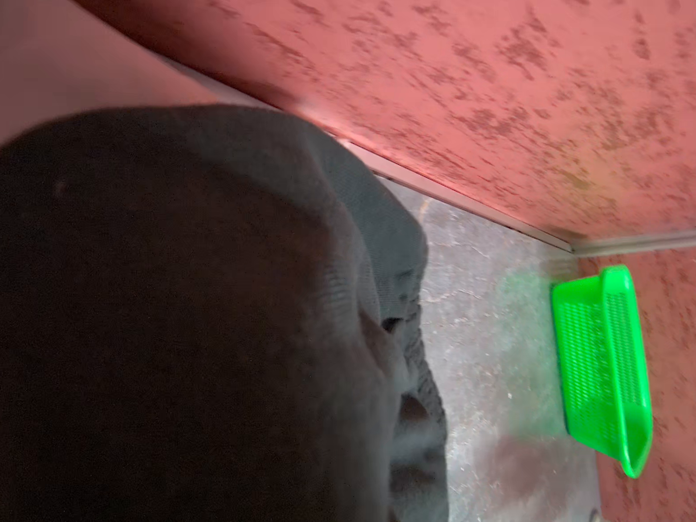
Query: closer to camera: the spot at pixel (555, 89) or the spot at pixel (445, 278)?
Result: The spot at pixel (555, 89).
Query: How much farther than the spot at pixel (521, 211) is the spot at pixel (650, 375) from the camera?
Result: About 18.0cm.
Query: Say the depth of the spot at pixel (329, 101).
Result: About 29.9cm.
